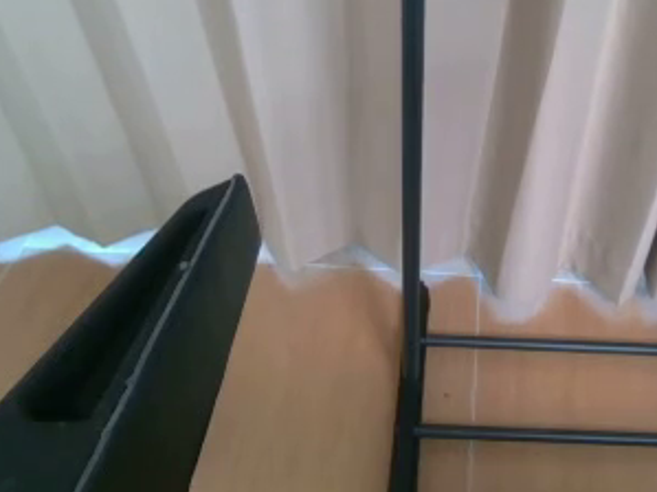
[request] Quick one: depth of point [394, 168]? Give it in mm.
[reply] 1081 millimeters, roughly.
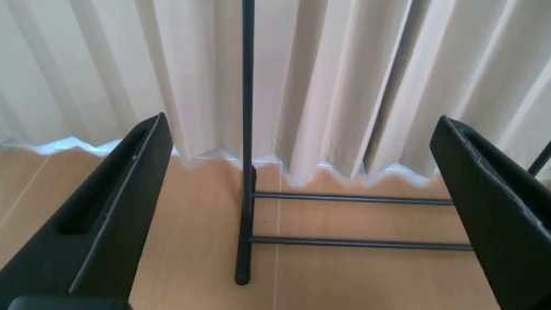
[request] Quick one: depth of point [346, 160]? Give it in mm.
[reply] 1190 millimeters, roughly.
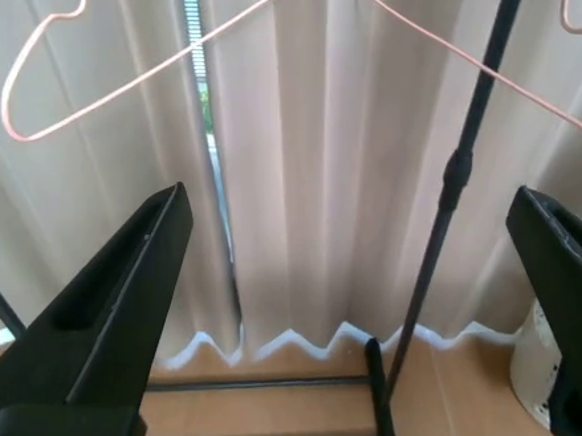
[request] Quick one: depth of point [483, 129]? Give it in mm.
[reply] 817 millimeters, roughly.
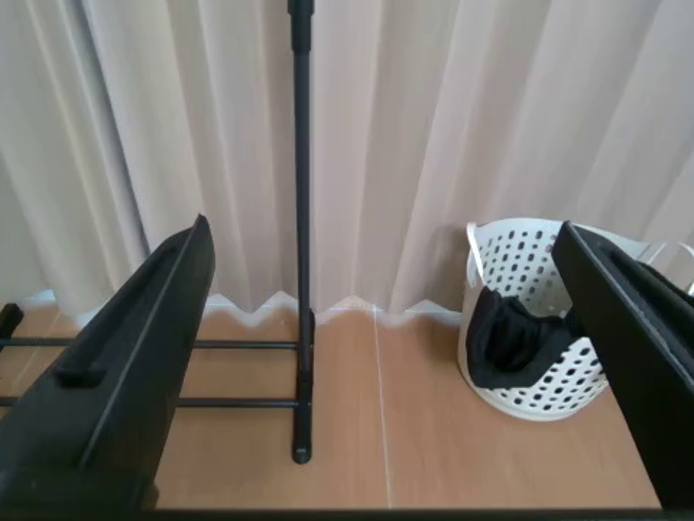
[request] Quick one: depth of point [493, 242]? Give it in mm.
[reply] 1114 millimeters, roughly.
